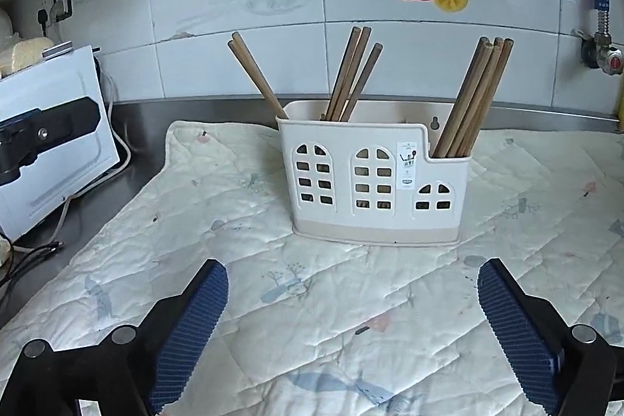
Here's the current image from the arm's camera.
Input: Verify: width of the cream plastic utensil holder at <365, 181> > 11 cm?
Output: yep
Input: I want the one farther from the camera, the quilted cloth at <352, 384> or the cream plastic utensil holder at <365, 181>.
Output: the cream plastic utensil holder
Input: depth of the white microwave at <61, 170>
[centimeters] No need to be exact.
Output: ~45 cm
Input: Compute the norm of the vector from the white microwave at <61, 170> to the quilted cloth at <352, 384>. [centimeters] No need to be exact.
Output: ~57 cm
